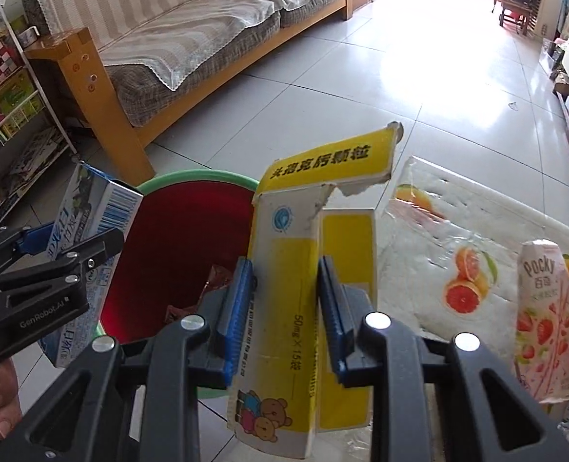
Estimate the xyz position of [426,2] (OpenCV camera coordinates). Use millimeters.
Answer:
(1432, -2199, 2068)

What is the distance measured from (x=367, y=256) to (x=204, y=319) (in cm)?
10.7

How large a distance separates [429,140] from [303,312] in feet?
3.603

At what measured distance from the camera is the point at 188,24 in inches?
36.19

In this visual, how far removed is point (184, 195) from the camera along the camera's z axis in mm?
350

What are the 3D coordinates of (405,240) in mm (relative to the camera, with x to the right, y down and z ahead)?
(127, 12, 298)

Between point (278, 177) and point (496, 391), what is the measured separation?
0.387ft

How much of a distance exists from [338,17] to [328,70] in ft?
2.856

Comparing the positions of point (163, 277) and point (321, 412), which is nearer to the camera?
point (321, 412)

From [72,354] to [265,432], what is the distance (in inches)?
6.26

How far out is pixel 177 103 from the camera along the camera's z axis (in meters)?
0.943

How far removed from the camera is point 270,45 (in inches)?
47.43

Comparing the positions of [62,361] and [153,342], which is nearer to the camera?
[153,342]

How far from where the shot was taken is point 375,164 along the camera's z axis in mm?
99

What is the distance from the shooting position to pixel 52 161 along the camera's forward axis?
101.1cm

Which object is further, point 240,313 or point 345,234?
point 345,234

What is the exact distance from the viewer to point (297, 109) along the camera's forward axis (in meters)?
1.153

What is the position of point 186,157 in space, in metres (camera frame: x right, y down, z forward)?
(-0.368, -0.268, 1.056)

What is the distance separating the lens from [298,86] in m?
1.253

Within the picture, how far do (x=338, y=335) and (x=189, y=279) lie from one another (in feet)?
1.359

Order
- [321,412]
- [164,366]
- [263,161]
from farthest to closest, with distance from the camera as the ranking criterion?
1. [263,161]
2. [321,412]
3. [164,366]

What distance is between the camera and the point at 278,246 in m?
0.119

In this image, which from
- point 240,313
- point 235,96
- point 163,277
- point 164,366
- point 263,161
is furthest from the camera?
point 235,96
